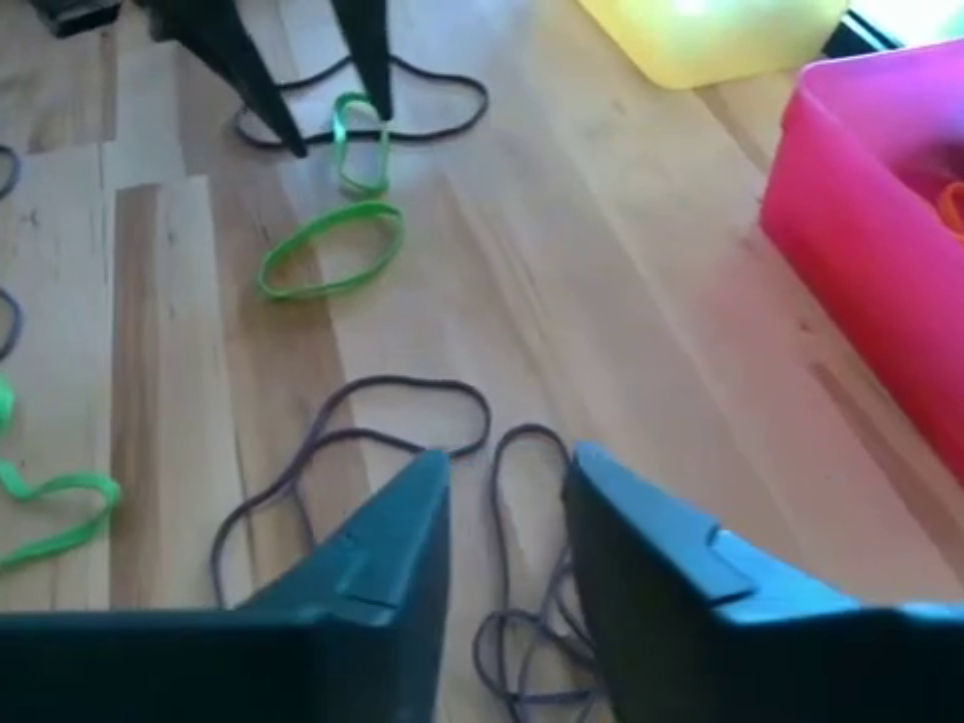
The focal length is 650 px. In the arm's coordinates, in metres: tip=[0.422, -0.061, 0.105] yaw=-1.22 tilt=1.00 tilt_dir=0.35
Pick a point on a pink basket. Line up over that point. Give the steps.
Pink basket: at (920, 119)
Spot straight below the gripper: (489, 639)
Offset right in the picture ≈ 0.204 m
Offset up in the picture ≈ 0.216 m
Picture right, in the arm's axes = (cos(yaw), sin(yaw)) = (cos(-1.22), sin(-1.22)) = (0.344, -0.939)
Picture up, in the arm's axes = (-sin(yaw), cos(yaw)) = (0.939, 0.344)
Move = offset right · picture right + offset up · picture up = 0.204 · (0.344, -0.939) + 0.216 · (0.939, 0.344) = (0.273, -0.117) m
Target = tip + move = (0.422, -0.061) + (0.273, -0.117) = (0.695, -0.178) m
Length of the move = √(0.273² + (-0.117)²) = 0.297 m
Lined up before moving (within 0.02 m)? 0.297 ≥ 0.02, so no
